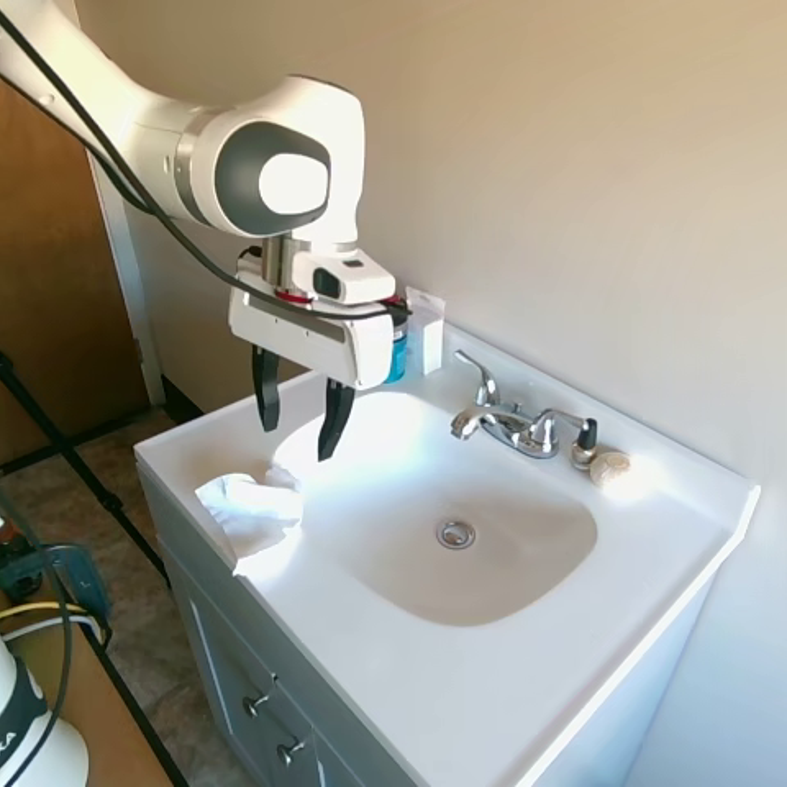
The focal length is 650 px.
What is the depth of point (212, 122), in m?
0.48
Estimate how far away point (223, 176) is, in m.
0.47
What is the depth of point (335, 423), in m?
0.64
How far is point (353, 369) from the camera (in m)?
0.59
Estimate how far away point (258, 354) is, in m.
0.68
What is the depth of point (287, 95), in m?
0.52
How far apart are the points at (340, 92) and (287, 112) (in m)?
0.06
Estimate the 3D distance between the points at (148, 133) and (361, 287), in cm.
20.3
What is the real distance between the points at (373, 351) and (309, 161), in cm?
16.9
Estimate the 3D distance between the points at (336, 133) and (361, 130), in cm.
3.4
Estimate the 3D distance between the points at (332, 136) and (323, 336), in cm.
17.5
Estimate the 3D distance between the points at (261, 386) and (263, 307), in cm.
8.8
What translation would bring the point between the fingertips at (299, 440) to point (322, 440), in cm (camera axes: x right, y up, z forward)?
3.1, 0.3, -4.0
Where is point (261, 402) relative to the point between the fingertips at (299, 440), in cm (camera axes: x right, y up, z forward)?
-4.2, 4.0, 0.7
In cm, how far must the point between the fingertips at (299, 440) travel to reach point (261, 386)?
7.0
